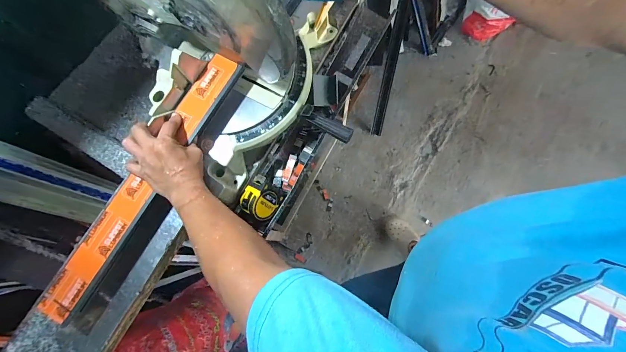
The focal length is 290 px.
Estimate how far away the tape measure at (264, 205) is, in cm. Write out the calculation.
Opposite edges: (243, 189), (277, 210)
Real size ≈ 8.0 cm
Apparent size = √((277 - 243)² + (210 - 189)²) = 40 px
Distance from the camera = focal length × real size / apparent size = 290 × 8.0 / 40 = 58.0 cm
